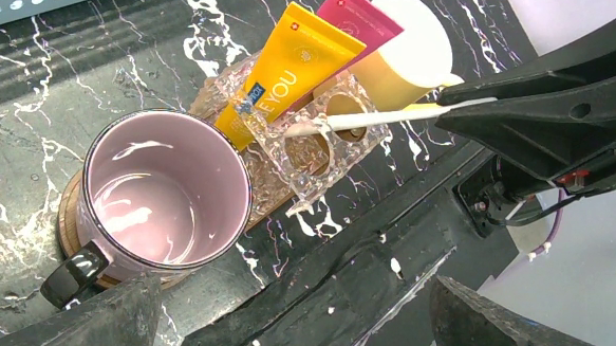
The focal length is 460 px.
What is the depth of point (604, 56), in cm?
22.5
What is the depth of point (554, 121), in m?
0.237
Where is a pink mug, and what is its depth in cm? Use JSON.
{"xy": [162, 199], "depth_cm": 31.2}
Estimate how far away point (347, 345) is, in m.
0.408
